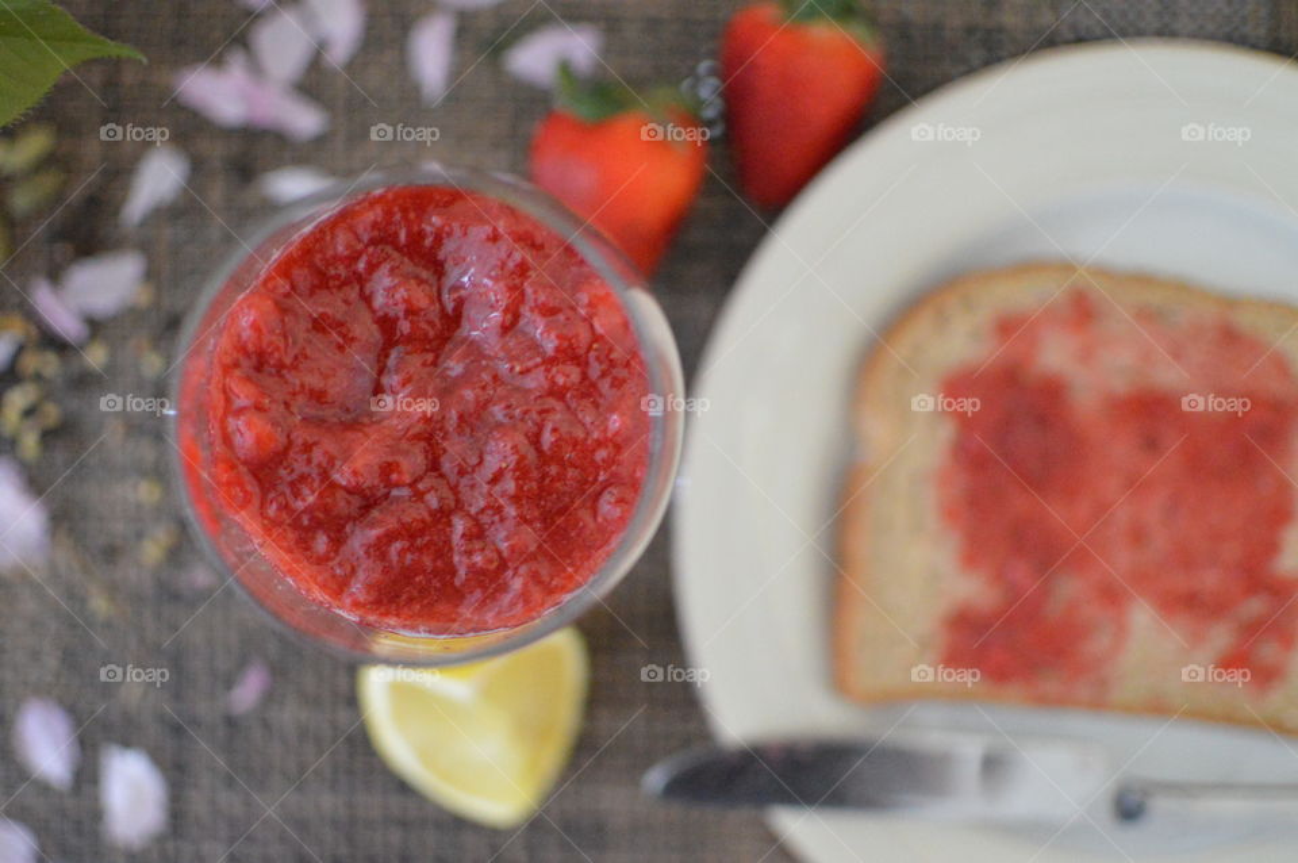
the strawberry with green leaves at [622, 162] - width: 3.5 cm
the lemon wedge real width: 4.3 cm
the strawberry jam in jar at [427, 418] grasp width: 7.7 cm
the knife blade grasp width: 1.4 cm
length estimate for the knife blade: 9.0 cm
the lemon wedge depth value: 33.3 cm
